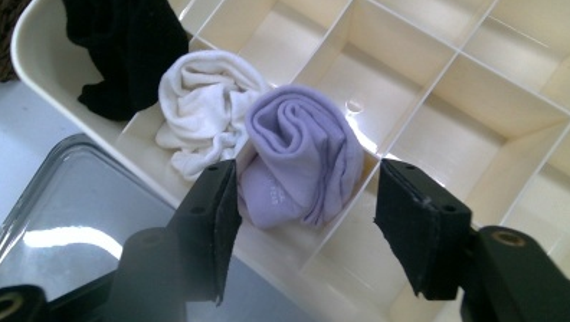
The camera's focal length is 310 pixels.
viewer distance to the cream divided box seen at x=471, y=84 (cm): 16.2
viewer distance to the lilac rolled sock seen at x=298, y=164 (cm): 13.6
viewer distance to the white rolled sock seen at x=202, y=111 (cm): 16.4
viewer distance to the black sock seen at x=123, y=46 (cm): 14.2
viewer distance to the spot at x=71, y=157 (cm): 21.5
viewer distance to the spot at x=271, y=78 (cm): 20.5
